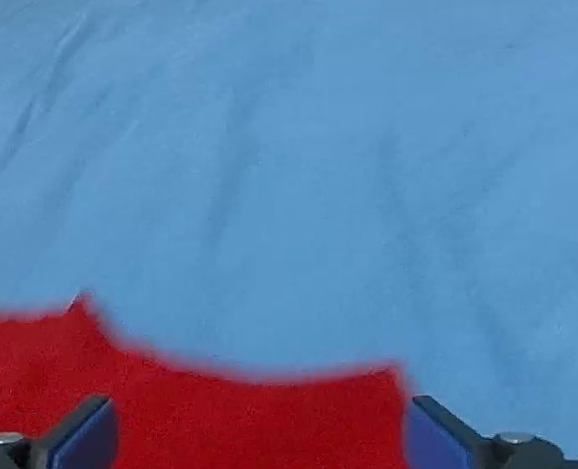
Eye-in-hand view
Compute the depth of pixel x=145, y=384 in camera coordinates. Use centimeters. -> 25.1 centimeters.
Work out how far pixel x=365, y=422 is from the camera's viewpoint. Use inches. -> 8.6 inches.
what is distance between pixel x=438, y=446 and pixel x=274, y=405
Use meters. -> 0.124 meters.
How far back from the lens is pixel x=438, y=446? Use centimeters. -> 11.5 centimeters.
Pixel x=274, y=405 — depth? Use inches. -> 9.1 inches.
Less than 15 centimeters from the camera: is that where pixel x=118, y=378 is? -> No.
